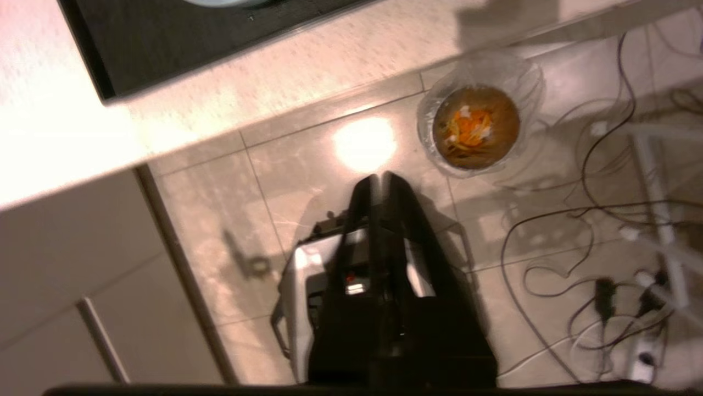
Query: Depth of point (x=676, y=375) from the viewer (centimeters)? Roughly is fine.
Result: About 114 cm
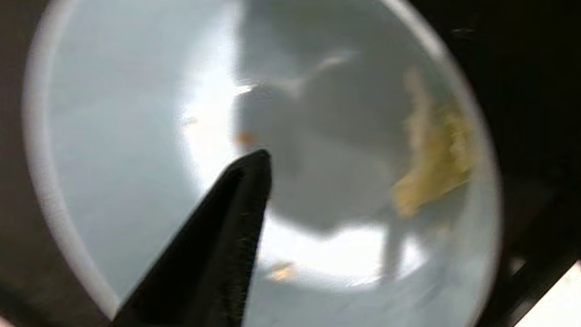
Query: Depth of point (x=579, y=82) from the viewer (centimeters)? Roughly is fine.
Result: About 13 cm
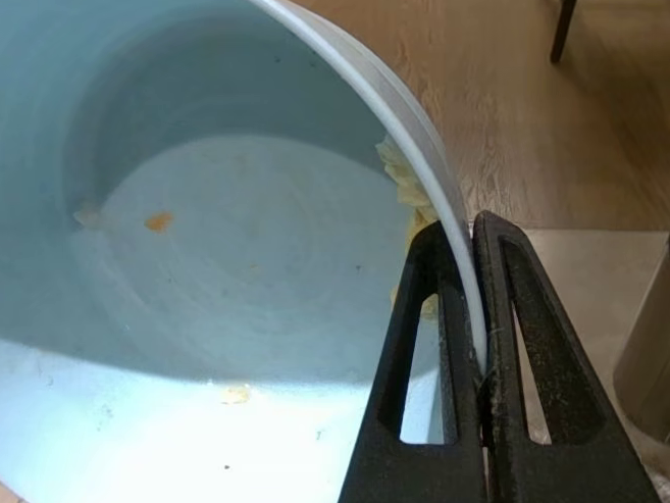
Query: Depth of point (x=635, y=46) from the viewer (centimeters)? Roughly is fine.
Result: About 168 cm
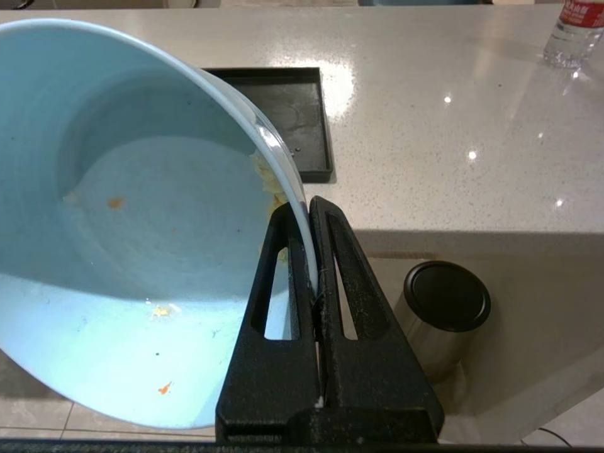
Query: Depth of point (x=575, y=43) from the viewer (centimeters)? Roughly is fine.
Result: About 63 cm
